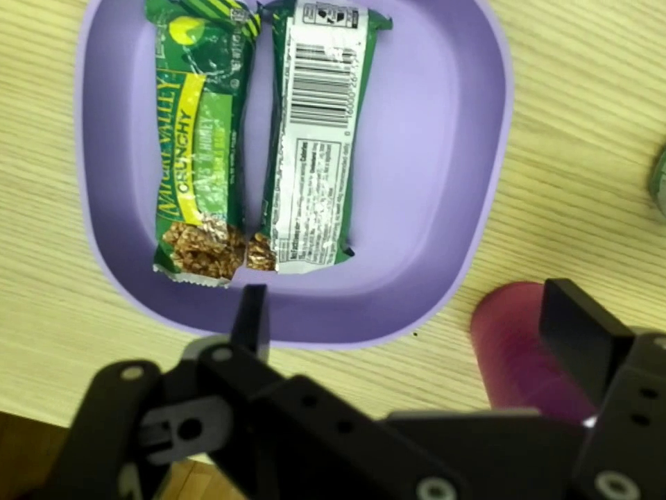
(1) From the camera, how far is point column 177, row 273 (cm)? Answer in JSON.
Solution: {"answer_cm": 24.7}
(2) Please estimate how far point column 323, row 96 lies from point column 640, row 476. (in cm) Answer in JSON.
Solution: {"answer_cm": 17.4}
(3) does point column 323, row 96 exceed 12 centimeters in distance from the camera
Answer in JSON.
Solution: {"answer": true}
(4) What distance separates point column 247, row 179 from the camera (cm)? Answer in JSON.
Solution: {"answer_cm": 24.7}
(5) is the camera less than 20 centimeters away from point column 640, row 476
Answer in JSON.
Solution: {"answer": true}
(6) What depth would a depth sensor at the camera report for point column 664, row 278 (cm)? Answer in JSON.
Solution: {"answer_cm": 28.9}
